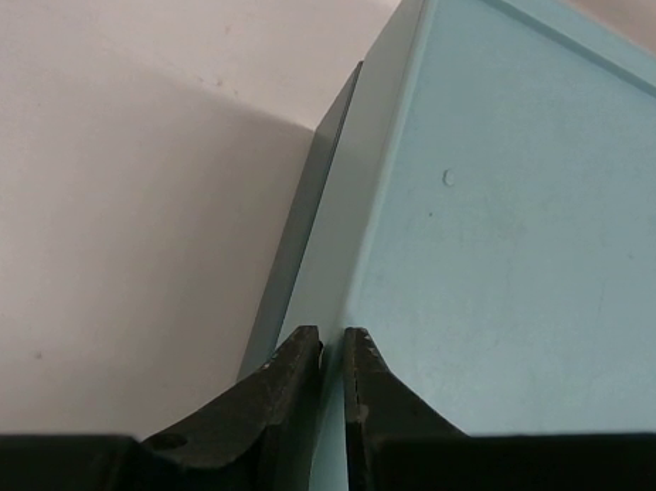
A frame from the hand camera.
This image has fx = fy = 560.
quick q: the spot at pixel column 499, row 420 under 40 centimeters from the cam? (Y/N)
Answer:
Y
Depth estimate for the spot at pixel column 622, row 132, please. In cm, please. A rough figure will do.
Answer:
20 centimeters
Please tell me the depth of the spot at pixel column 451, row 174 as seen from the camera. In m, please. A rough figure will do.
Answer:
0.18 meters
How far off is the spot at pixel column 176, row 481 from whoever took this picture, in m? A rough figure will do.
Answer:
0.04 meters
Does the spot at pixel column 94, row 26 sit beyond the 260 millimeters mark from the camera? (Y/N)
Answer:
Y
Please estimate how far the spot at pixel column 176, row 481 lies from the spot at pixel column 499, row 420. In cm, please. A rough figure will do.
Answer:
15 centimeters
